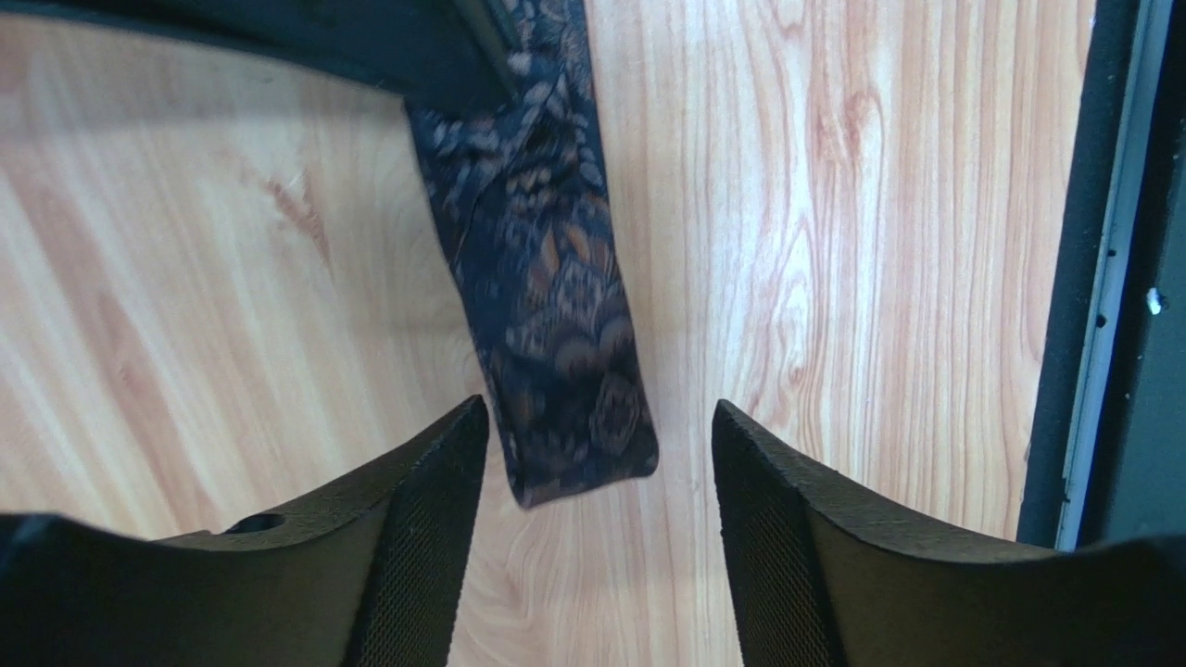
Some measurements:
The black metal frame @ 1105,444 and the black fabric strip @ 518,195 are 8 inches apart.
